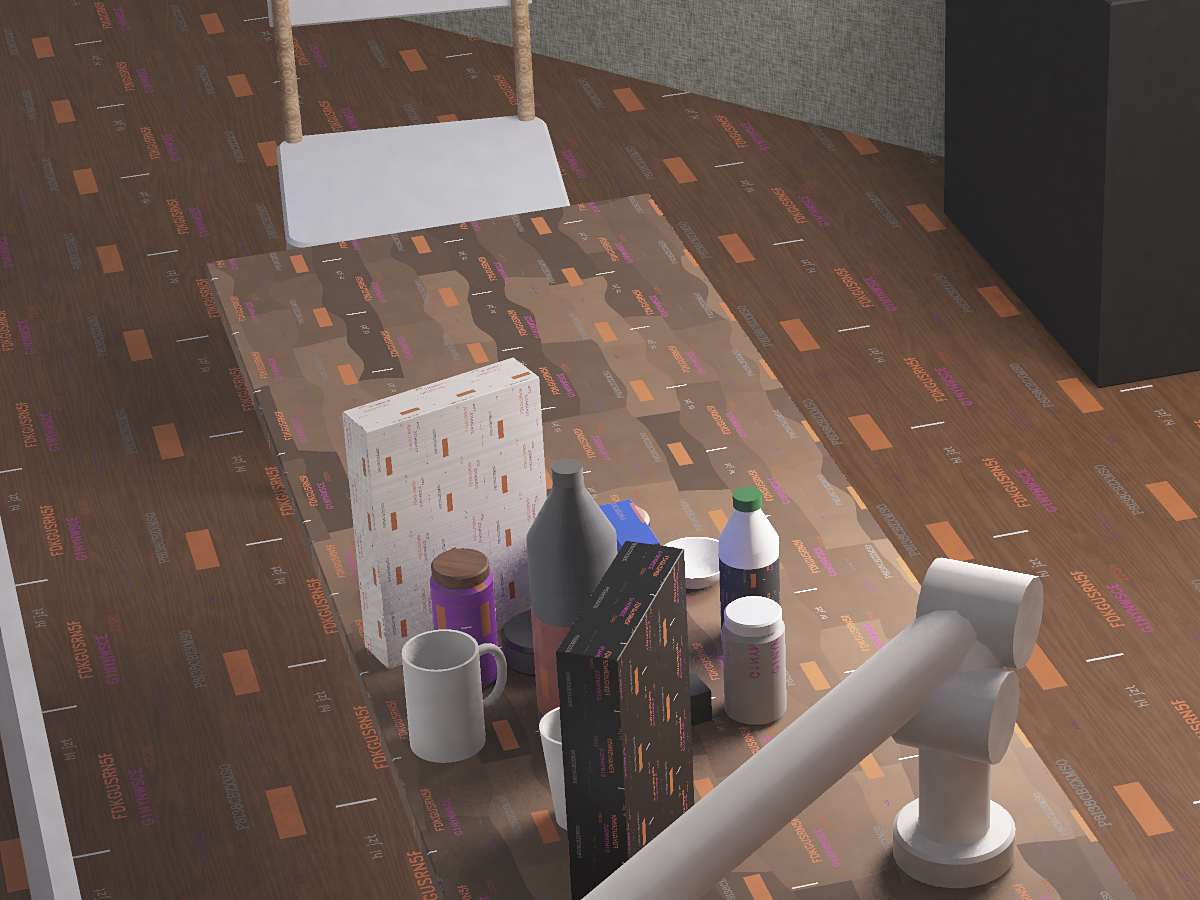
- what depth is the box located at <443, 494> at
Reply in plain English.
- Roughly 3.29 m.
- I'd like the distance from the camera to the jar located at <466, 600>. Reply in plain English.
- I'd estimate 3.24 m.
- How far back from the lens is point <865, 838>? Reply in plain English.
- Somewhere near 3.05 m.
- camera to point <39, 154> distance pls
Reply in plain English.
- Point <39, 154> sits about 6.32 m away.
- What depth would a depth sensor at the camera report for the mug located at <447, 694>? Reply in plain English.
- About 3.15 m from the camera.
- Estimate depth: point <460, 675>. Reply in plain English.
- Looks like 3.15 m.
- What is the Euclidean distance between the box located at <443, 494> and point <39, 154>? Reply in plain English.
- 3.24 m
- What is the distance between the jar located at <466, 600> and the mug located at <447, 694>, measured point to point? Reply in plain English.
- Approximately 0.13 m.
